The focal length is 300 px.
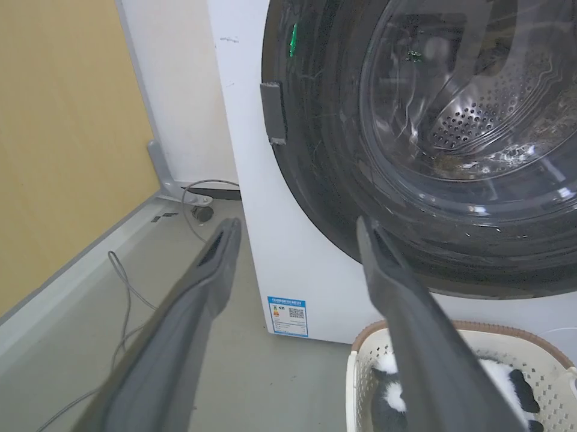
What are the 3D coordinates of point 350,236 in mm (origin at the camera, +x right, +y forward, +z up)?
(77, 364, -25)

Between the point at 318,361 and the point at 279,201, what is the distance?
350mm

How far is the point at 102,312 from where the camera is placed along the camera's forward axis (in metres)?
0.734

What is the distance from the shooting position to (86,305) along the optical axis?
761 millimetres

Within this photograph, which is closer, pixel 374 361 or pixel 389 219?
pixel 389 219

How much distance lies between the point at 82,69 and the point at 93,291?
0.563m

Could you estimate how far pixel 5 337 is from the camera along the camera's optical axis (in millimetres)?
654

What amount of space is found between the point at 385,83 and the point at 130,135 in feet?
2.731

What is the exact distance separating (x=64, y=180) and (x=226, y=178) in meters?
0.464

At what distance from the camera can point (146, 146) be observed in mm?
967

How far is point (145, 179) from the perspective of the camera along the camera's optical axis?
0.991m

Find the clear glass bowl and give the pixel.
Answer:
(488, 108)

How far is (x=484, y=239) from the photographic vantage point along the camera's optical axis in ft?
1.175

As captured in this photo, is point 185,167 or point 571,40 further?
point 185,167

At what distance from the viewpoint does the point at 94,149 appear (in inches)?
31.33

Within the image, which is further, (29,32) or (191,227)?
(191,227)

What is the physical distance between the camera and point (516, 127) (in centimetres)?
34.3

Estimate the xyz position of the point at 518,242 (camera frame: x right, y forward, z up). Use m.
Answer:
(0.285, 0.346, -0.034)
